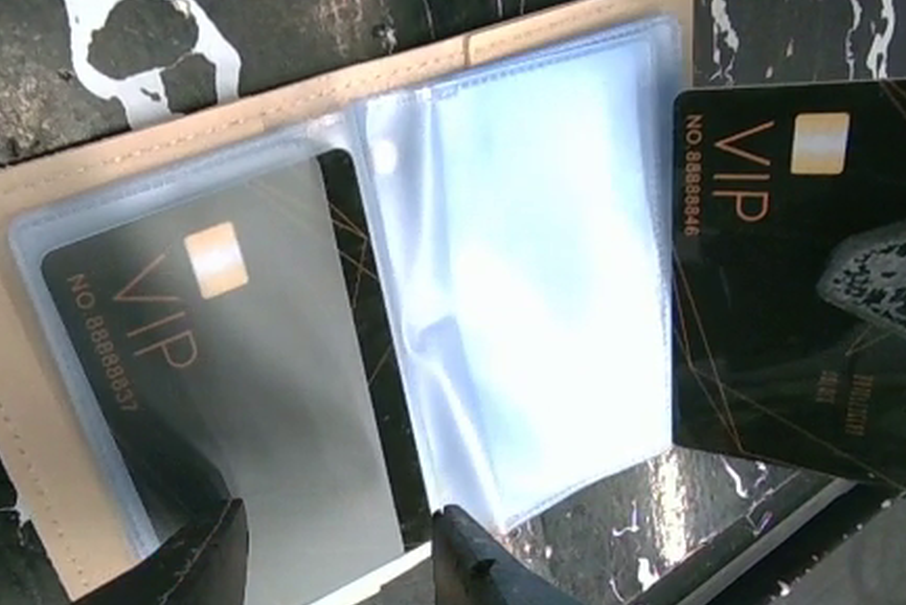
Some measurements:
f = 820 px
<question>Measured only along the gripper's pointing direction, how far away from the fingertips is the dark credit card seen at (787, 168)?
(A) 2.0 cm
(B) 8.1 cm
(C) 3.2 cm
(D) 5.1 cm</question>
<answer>(D) 5.1 cm</answer>
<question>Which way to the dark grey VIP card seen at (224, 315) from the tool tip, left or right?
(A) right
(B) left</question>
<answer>(B) left</answer>
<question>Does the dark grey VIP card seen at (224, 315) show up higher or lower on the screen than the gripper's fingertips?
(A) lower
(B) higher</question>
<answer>(B) higher</answer>
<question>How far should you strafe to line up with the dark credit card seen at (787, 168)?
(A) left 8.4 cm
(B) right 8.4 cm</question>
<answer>(B) right 8.4 cm</answer>
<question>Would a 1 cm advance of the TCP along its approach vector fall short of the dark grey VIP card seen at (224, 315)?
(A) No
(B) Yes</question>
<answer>(B) Yes</answer>
